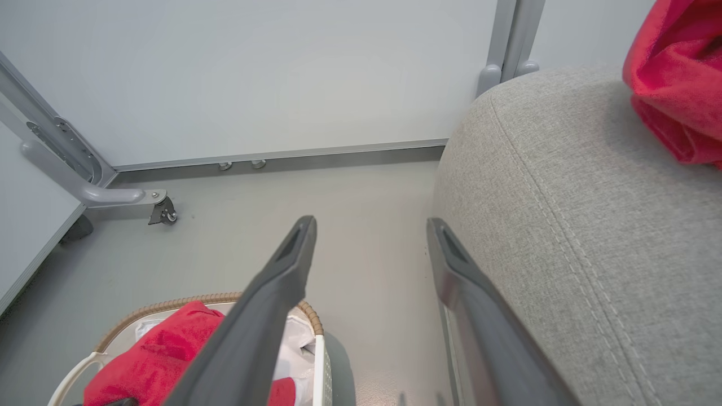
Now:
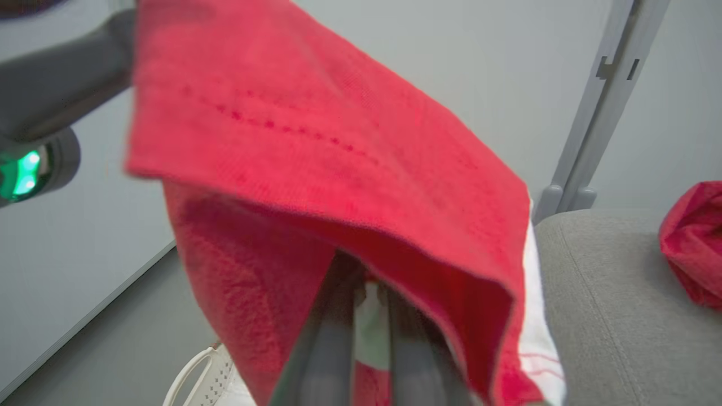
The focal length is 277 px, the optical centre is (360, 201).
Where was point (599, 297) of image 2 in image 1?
[546, 183]
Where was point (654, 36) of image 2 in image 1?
out of view
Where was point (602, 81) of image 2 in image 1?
out of view
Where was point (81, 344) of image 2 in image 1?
out of view
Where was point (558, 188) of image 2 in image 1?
[496, 68]
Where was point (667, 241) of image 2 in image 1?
[640, 74]
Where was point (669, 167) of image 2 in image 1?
[616, 17]
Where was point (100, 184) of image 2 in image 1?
out of view
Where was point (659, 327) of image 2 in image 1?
[635, 211]
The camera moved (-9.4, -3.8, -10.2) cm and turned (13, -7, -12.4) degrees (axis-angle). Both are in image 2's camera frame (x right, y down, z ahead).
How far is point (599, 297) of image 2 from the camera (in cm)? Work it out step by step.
Same point in image 1: (546, 183)
Lens distortion: small
With the camera's turn undone = (546, 183) rotated by (-13, 7, 12.4) degrees = (599, 297)
Disparity in x = 599 - 599 = 0 px, too small to triangulate
Depth ~ 26.6 cm
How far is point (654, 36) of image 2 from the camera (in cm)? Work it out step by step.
Same point in image 1: out of view, so can't triangulate
Depth ~ 43.3 cm
